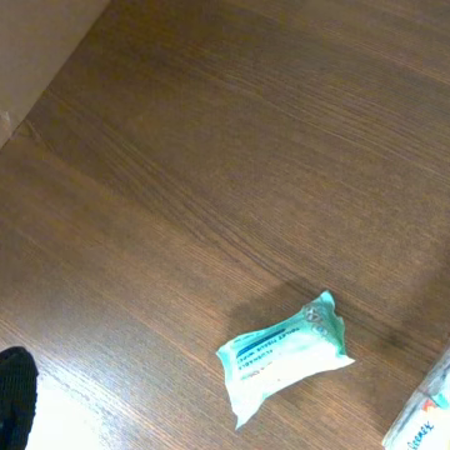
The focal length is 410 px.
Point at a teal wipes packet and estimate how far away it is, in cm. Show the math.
Location: (271, 356)
Endpoints: (227, 388), (344, 326)
Size in pixels = sqrt((344 - 227)^2 + (388 - 326)^2) = 132 px
Actual size: about 11.4 cm
Depth = focal length * actual size / size in pixels = 410 * 11.4 / 132 = 35.4 cm
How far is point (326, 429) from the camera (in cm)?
35.7
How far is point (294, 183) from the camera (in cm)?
42.9
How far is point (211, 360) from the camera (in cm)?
39.2
